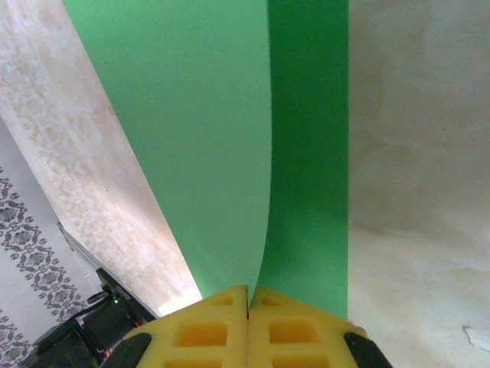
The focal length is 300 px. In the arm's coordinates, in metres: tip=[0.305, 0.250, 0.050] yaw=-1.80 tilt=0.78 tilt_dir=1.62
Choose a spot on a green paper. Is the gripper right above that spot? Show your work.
Green paper: at (305, 257)
Going straight down, the gripper lands at: (313, 237)
Offset right in the image ≈ -0.002 m
Offset up in the image ≈ -0.013 m
Image right, in the arm's axes = (cos(yaw), sin(yaw)) = (cos(-1.80), sin(-1.80)) = (-0.227, -0.974)
Image up, in the arm's axes = (-sin(yaw), cos(yaw)) = (0.974, -0.227)
Move = offset right * image right + offset up * image up = -0.002 * (-0.227, -0.974) + (-0.013) * (0.974, -0.227) = (-0.012, 0.005) m
Target = tip + move = (0.305, 0.250) + (-0.012, 0.005) = (0.293, 0.255) m
Length of the move = sqrt((-0.012)^2 + 0.005^2) = 0.013 m
Lined up (within 0.02 m)? 0.013 < 0.02, so yes
